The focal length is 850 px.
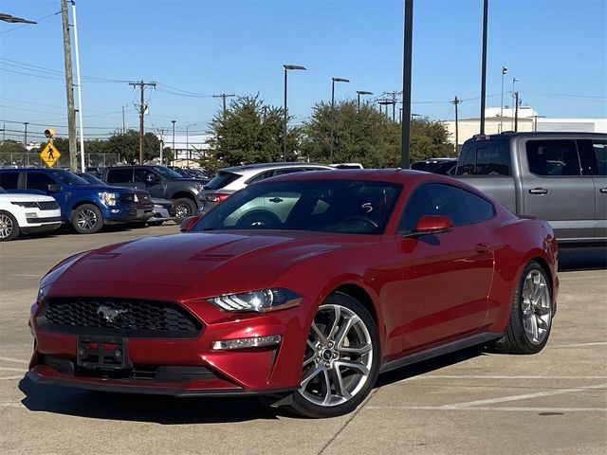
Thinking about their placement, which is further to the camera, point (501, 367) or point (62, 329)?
point (501, 367)

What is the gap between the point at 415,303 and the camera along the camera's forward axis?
18.7ft

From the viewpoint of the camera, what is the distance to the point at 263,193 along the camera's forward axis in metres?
6.62

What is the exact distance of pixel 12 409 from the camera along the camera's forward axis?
5.54 m

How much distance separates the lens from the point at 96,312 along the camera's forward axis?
4.92 m

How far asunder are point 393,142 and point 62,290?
61897mm

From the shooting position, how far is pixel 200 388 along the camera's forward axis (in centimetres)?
465

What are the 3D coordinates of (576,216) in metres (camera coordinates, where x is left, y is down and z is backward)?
(-3.67, -0.15, -11.48)

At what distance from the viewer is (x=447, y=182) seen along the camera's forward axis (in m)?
6.65

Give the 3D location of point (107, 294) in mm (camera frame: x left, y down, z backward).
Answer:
(1114, 380, -4848)

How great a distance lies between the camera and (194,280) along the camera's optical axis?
189 inches

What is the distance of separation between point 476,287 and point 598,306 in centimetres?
363

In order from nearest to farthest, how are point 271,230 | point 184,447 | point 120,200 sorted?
1. point 184,447
2. point 271,230
3. point 120,200

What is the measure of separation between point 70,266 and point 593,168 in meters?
8.40

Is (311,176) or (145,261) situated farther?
(311,176)

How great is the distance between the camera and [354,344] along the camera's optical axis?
5.30 metres

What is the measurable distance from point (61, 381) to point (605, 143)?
913cm

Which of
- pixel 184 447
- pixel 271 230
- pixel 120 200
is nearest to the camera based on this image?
pixel 184 447

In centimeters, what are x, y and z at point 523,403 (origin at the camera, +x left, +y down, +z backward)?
(-143, 115, -555)

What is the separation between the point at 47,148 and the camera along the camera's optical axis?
32594 mm

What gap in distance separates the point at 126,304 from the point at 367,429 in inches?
61.5

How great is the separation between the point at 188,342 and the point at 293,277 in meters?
0.71

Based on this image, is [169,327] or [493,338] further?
[493,338]
